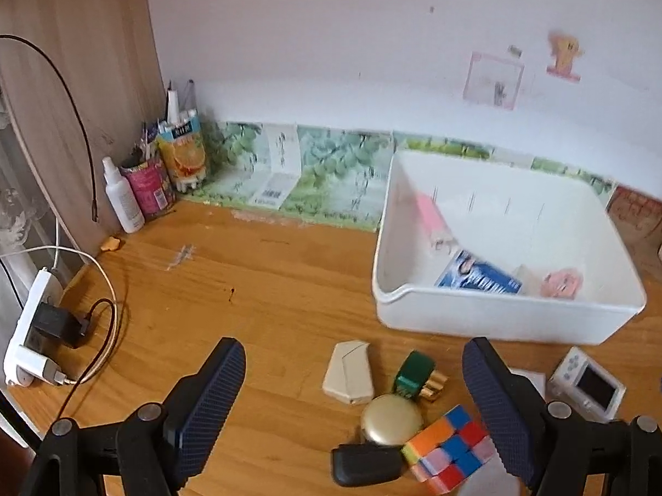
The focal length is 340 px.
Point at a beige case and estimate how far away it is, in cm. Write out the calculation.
Position in the image: (350, 372)
Edges: (325, 375), (371, 370)
Size in the image = sqrt((371 - 325)^2 + (375 - 370)^2) = 46 px
Real size: about 4.3 cm
Depth = focal length * real size / size in the image = 340 * 4.3 / 46 = 31.8 cm
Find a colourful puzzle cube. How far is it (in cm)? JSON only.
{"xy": [446, 454], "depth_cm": 21.2}
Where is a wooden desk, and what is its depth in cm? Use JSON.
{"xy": [267, 303], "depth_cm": 38.5}
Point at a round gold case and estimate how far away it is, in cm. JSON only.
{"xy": [392, 427], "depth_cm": 26.6}
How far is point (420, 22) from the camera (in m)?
0.35
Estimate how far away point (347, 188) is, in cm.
53.9
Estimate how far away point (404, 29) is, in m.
0.36
